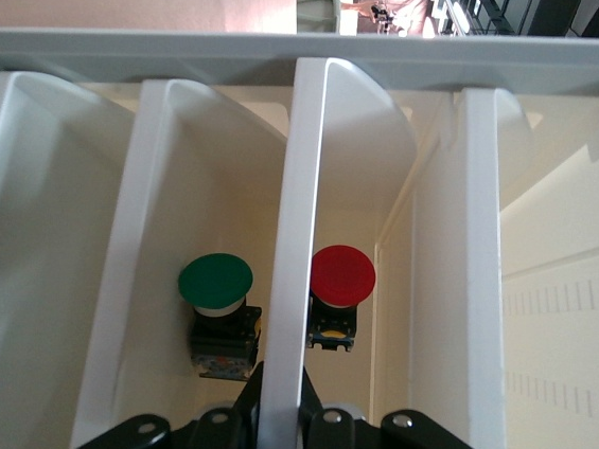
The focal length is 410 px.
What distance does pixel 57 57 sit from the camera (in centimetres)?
17.5

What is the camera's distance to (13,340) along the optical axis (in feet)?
0.61

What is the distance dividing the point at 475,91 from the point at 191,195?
0.460 ft

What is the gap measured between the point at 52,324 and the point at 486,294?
0.668ft

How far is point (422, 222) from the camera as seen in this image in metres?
0.22

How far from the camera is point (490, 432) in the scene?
12.9 centimetres

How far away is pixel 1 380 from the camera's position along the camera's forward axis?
179mm

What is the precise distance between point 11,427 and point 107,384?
8.2 centimetres

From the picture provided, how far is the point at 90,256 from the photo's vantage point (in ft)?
0.78

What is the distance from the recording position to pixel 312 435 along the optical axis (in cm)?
10.4

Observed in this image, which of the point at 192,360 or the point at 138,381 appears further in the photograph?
the point at 192,360

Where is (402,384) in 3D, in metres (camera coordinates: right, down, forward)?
(0.061, 0.095, 0.240)

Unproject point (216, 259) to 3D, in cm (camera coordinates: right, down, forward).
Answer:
(-4.4, 1.9, 22.3)

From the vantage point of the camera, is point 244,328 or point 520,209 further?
point 520,209

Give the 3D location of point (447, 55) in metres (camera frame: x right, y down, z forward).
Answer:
(0.059, -0.067, 0.161)

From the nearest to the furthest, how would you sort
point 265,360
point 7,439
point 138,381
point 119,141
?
point 265,360 < point 138,381 < point 7,439 < point 119,141

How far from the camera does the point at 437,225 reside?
18.9cm

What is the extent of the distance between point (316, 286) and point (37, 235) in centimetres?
14.1

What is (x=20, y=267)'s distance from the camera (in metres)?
0.19

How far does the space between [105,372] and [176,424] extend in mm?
86

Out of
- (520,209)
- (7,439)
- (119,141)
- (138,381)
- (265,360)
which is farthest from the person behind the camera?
(520,209)

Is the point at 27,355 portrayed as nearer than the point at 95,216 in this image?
Yes

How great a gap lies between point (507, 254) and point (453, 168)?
13.4 centimetres
